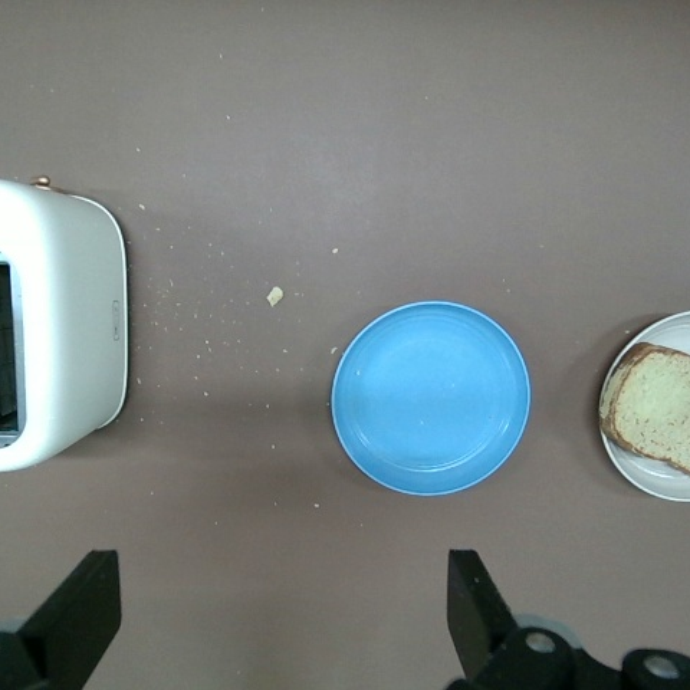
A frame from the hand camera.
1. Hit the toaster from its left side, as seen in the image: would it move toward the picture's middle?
Yes.
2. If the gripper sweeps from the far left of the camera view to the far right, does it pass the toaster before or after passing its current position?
Before.
